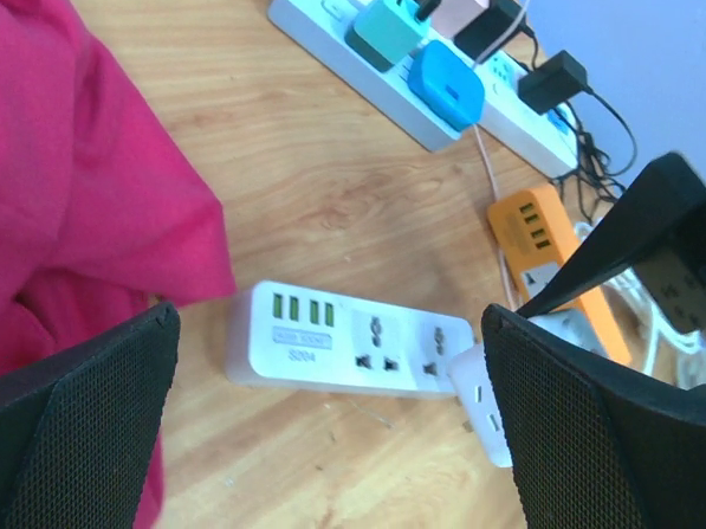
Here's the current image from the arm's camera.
For the red cloth near (19,206) to get to the teal adapter near (384,34), it must be dragged across the image to the right.
The white adapter near (315,340), as compared with the red cloth near (19,206), is found further to the right in the image.
Pushing the teal adapter near (384,34) to the red cloth near (19,206) moves it, in depth from the camera, closer
Along the image's vertical axis, the red cloth near (19,206) is displaced from the teal adapter near (384,34) in this direction: down.
Sliding the white adapter near (315,340) over to the teal adapter near (384,34) would move it in the image in this vertical direction: up.
toward the red cloth near (19,206), the camera-relative depth direction for the white adapter near (315,340): closer
